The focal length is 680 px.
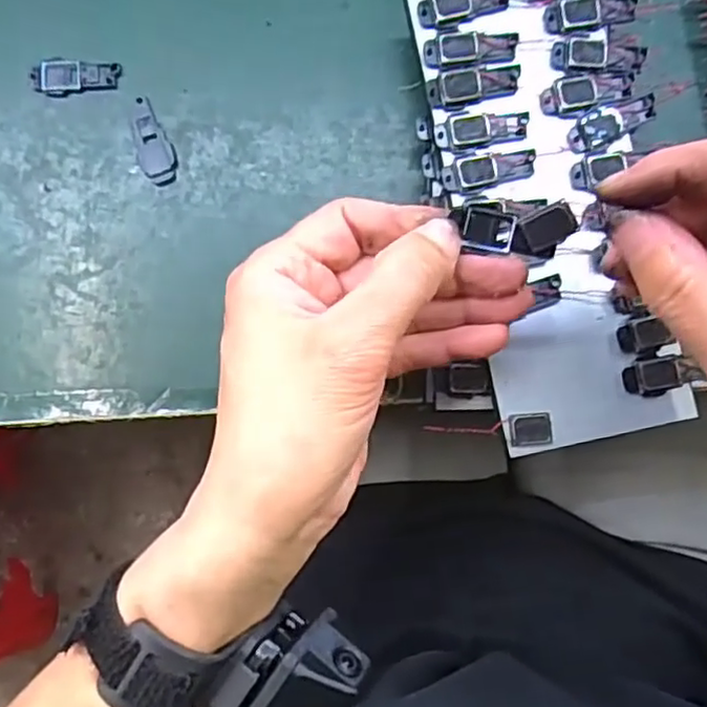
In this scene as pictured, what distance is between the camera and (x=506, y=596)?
0.35 metres

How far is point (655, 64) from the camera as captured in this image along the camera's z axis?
0.971ft

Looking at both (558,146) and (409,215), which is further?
(558,146)

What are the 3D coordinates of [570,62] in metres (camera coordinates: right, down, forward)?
(0.092, -0.124, 0.291)

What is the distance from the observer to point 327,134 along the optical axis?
1.041 feet

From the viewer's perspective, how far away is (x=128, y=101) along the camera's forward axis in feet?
1.03

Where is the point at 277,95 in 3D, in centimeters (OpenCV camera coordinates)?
(-3.5, -12.0, 31.8)

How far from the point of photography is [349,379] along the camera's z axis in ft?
0.68

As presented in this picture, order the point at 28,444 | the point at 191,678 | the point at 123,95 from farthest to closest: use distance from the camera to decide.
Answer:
the point at 28,444 > the point at 123,95 > the point at 191,678

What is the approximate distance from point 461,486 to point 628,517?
0.332ft

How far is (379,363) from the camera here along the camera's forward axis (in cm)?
21.1

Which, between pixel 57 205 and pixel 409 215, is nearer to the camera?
pixel 409 215

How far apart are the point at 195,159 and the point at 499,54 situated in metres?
0.14

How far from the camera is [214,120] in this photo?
316 millimetres

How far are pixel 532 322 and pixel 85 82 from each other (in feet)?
0.75

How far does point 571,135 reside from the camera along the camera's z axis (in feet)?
0.95

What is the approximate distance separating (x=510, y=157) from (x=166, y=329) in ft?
0.55

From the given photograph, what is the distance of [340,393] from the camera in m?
0.21

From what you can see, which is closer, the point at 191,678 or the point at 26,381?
the point at 191,678

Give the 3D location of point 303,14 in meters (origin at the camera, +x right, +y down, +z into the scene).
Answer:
(-0.024, -0.161, 0.325)

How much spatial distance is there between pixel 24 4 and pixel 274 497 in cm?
26.5

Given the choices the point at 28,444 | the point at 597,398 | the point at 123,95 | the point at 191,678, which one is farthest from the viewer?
the point at 28,444

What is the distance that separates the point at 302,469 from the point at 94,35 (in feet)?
0.77
